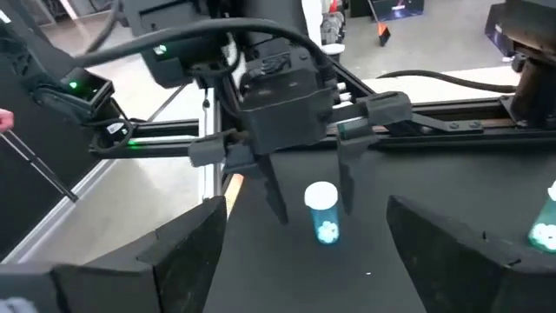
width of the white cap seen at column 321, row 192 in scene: 0.027 metres
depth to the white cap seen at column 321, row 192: 0.234 metres
